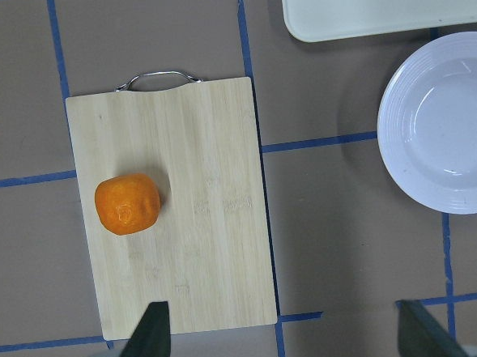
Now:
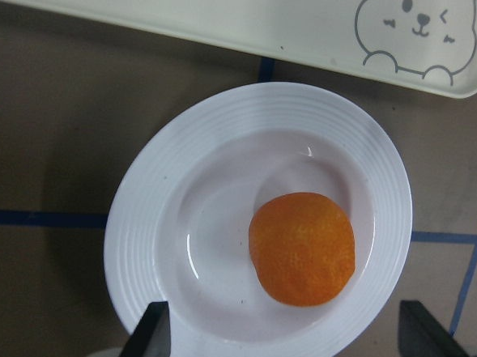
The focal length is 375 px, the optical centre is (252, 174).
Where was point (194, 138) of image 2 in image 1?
[403, 79]
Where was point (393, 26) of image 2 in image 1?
out of view
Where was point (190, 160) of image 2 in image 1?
[403, 93]
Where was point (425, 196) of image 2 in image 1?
out of view
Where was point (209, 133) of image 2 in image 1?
[410, 75]
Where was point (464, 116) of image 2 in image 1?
out of view
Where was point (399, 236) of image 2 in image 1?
out of view
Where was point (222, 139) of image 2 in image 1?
[417, 77]
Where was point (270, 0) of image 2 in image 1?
out of view
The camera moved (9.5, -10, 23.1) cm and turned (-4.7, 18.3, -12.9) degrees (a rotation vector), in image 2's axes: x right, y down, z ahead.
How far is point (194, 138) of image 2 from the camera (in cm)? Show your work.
Match in image 1: (403, 79)
Lens distortion: small
Without the rotation = (403, 79) rotated by (4.7, -18.3, 12.9) degrees = (298, 76)
Shift in x = 298 - 194 = 104 px
Pixels from centre = 298 - 252 = 46 px
Depth = (focal length * move right - pixels from centre * move ahead) / shift = (375 * 9.5 - 46 * 23.1) / 104 = (3562.5 - 1062.6) / 104 = 2499.9 / 104 = 24.0 cm
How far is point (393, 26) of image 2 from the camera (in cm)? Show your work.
Match in image 1: out of view, so can't triangulate
Depth by eye ≈ 29.5 cm
